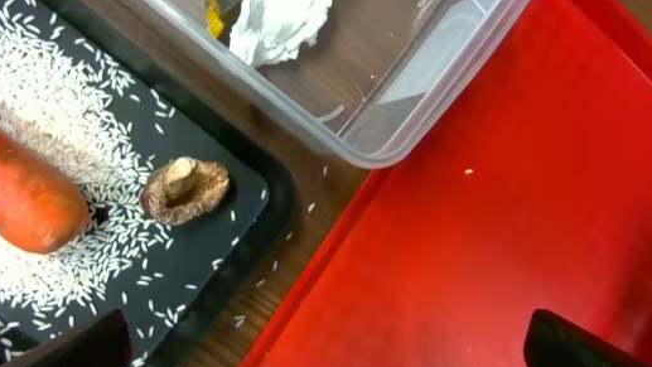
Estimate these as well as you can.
Prompt: What lateral offset do the fingertips have to make up to be aligned with the carrot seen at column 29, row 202?
[1] right by 0.14 meters [2] left by 0.14 meters
Response: 2

Prompt: Check whether the black tray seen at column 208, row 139 sits less than 0.4 meters away from the jaw tips.
[1] Yes [2] No
Response: 1

Prompt: camera to the carrot distance pls
[1] 0.06 meters [2] 0.19 meters [3] 0.11 meters [4] 0.32 meters
Response: 2

